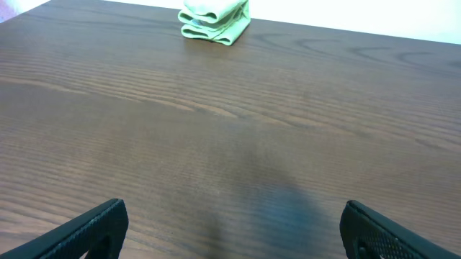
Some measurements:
> How far laterally do the gripper fingers have to travel to be aligned with the cloth seen at (217,24) (cm)? Format: JSON Use signs: + is right.
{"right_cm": -3.0}
> From the wrist camera's point of view, how high or low is the cloth seen at (217,24) relative to the gripper's aim (cm)? Format: JSON Use signs: + is down.
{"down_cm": -5.8}
> How far into the scene is the cloth seen at (217,24), counting from the camera (cm)? Format: JSON
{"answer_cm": 44.9}
